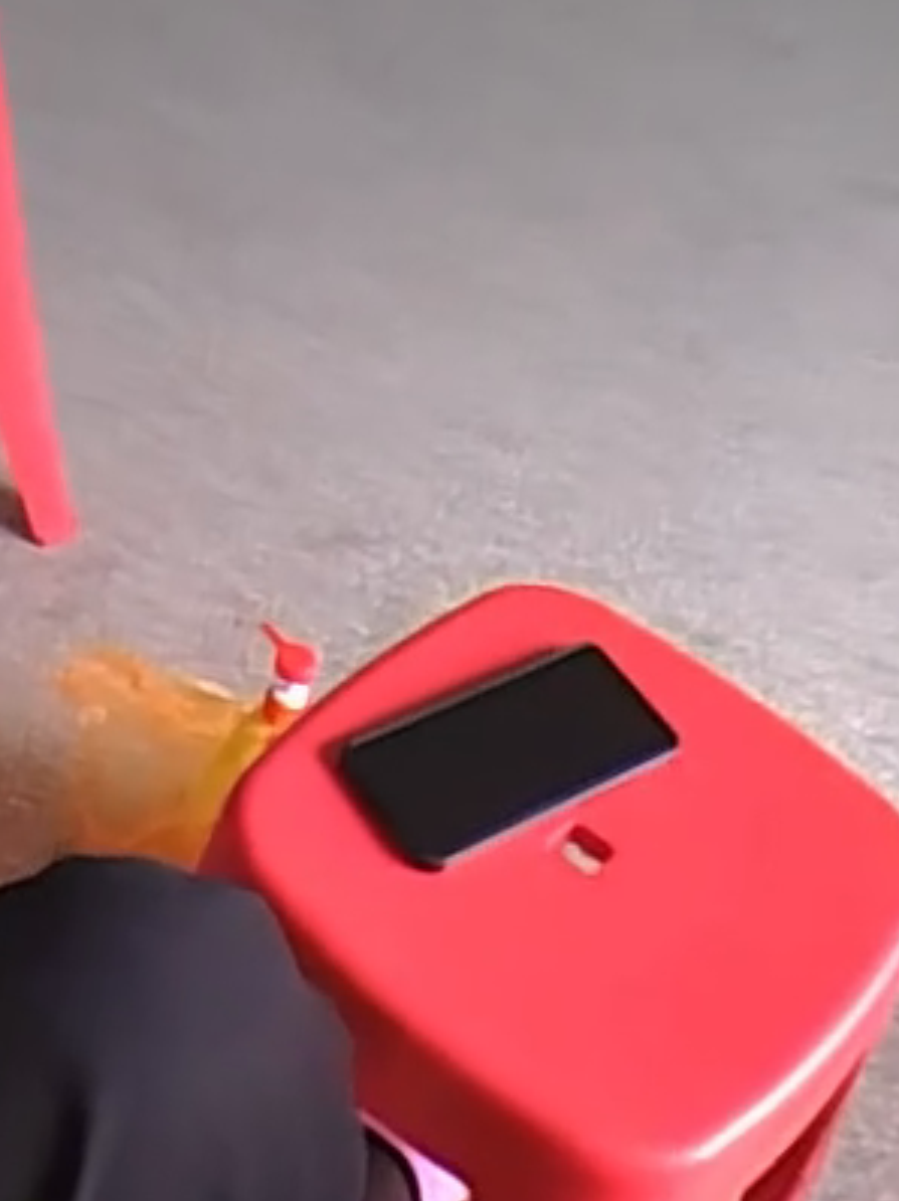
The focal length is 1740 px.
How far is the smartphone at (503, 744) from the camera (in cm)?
83.9
